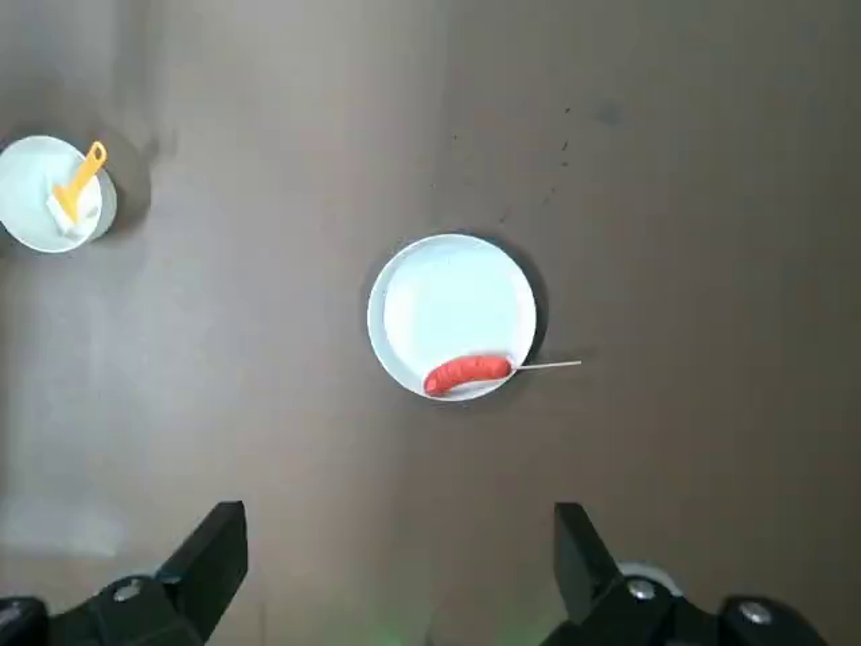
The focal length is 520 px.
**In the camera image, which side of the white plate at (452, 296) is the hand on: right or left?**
Left.

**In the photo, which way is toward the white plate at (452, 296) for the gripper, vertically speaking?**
Up.

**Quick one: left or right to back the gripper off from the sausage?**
Left.

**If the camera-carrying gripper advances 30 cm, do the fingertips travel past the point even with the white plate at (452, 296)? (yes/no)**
No.

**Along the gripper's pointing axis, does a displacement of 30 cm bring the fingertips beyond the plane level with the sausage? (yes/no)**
No.

